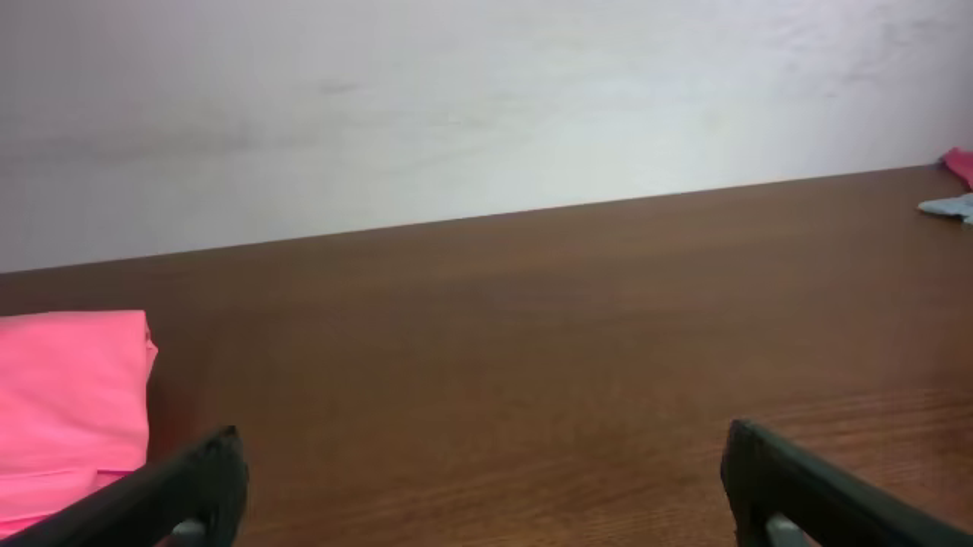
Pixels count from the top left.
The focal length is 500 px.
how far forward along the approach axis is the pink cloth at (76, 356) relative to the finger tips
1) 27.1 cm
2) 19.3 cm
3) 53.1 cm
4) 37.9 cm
2
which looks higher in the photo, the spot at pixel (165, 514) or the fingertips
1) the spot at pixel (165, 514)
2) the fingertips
2
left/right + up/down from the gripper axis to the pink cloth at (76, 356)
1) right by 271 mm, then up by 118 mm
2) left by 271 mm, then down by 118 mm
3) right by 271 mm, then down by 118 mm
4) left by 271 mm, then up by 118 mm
2
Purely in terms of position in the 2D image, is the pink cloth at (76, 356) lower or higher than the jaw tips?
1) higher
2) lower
1
